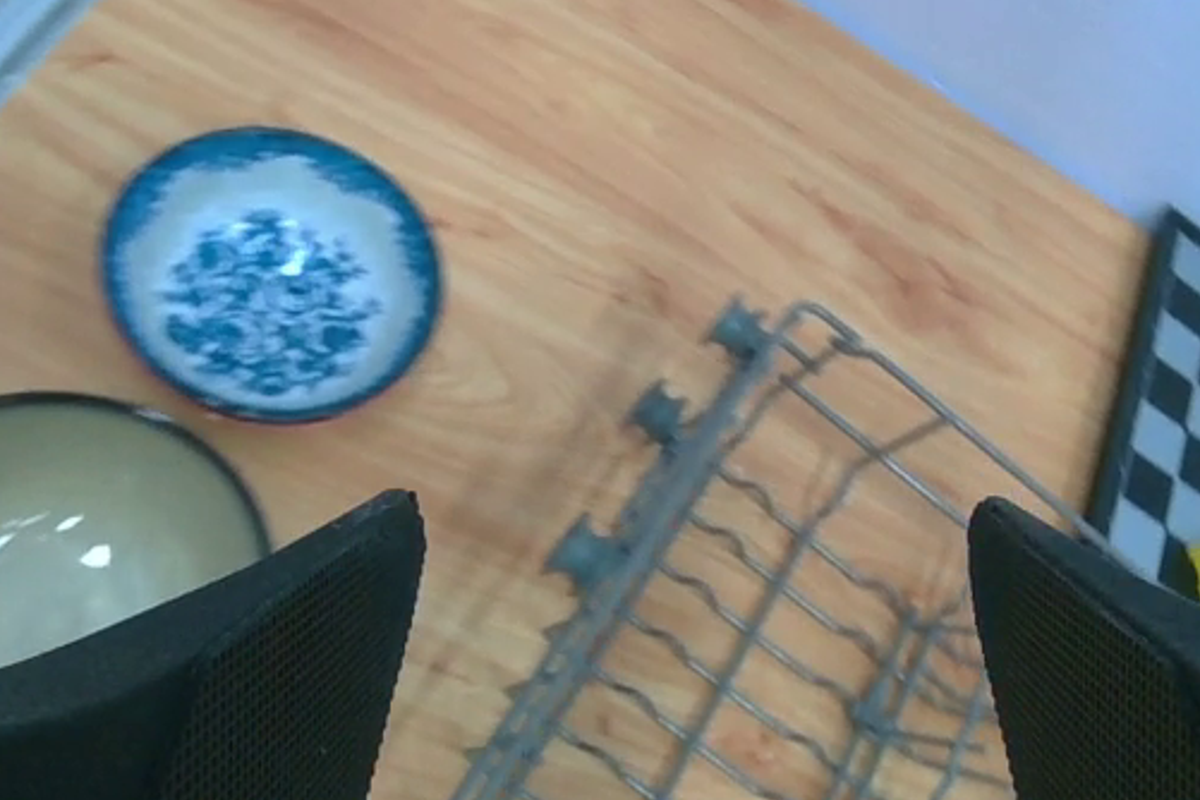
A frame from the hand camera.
Query: 2.8 inches of clearance, enough for the patterned bowl at x=264, y=255? Write 1 for yes and 0 for no.
Result: 0
